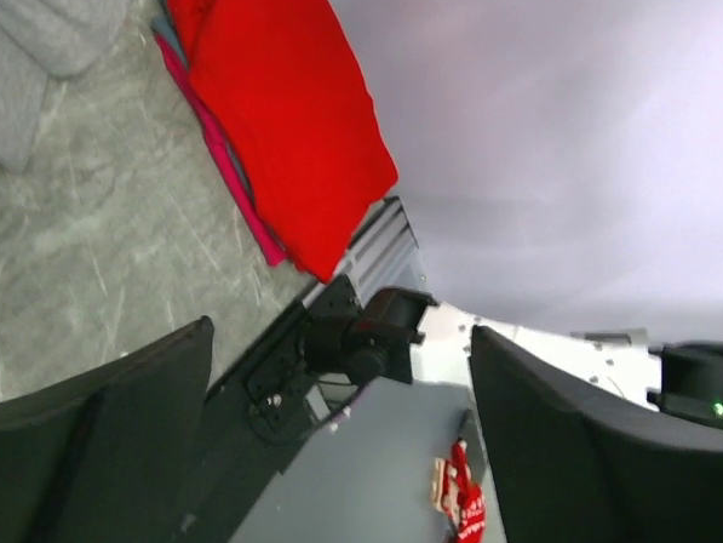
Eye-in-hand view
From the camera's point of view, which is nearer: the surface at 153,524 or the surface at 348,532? That would be the surface at 153,524.
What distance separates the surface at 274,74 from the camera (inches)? 17.8 inches or so.
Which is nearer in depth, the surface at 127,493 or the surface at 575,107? That's the surface at 127,493.
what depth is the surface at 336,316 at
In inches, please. I'd estimate 20.1 inches.
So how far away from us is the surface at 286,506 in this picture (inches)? 19.0 inches or so.
